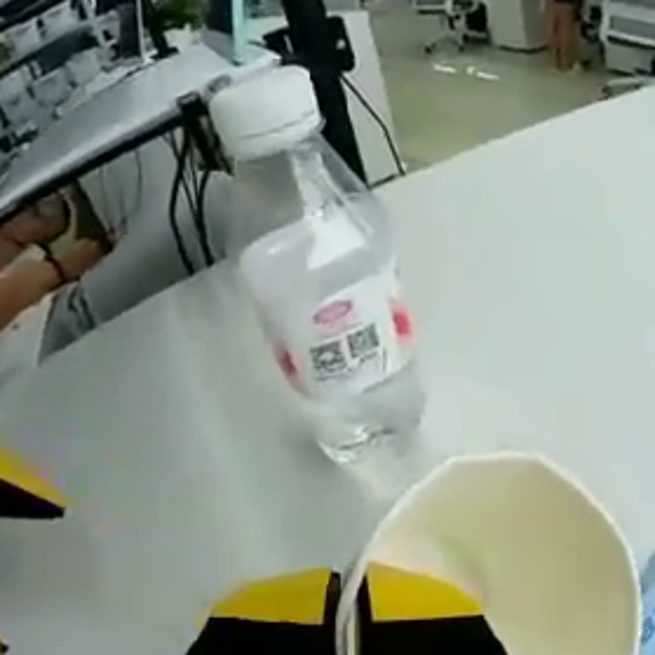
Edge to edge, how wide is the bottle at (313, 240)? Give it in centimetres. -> Just about 5.0cm.
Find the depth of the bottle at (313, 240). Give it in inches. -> I'd say 5.8in.
